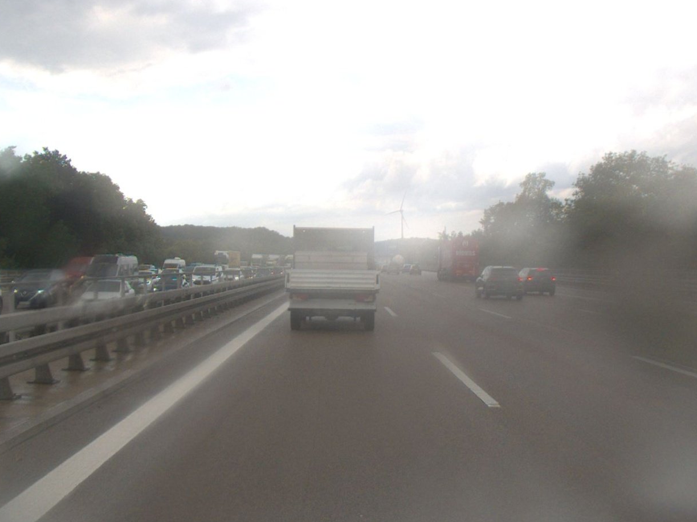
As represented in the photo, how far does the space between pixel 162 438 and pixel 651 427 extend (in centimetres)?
462

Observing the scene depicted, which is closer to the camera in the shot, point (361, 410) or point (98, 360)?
point (361, 410)

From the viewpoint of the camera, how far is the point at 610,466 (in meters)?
7.04

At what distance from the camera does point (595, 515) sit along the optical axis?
576 centimetres

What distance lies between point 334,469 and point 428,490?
2.96 feet

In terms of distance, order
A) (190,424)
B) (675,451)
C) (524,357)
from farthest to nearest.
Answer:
1. (524,357)
2. (190,424)
3. (675,451)

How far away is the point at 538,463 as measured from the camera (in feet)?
23.5

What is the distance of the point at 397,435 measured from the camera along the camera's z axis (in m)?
8.24

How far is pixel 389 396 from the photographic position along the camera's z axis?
35.1ft

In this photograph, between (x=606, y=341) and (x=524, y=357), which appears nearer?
(x=524, y=357)

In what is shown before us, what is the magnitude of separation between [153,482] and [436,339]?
1335 centimetres

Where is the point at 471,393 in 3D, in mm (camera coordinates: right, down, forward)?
(1482, 1519, 11093)

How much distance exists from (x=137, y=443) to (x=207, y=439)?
605 mm

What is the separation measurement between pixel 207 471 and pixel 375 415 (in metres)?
2.89

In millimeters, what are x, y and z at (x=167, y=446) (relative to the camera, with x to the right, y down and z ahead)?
(-1509, 1472, 7682)

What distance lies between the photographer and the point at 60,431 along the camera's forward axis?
8337 mm

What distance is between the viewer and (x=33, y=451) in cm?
743

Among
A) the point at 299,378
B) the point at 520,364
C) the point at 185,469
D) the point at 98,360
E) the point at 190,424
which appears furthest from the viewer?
the point at 520,364

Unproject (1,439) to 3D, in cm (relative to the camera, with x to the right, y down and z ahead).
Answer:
(-282, 139, 751)

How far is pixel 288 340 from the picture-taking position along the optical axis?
18996 millimetres

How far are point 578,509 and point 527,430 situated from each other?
9.12ft

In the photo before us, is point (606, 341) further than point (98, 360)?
Yes

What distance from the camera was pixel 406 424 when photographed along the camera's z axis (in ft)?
29.5
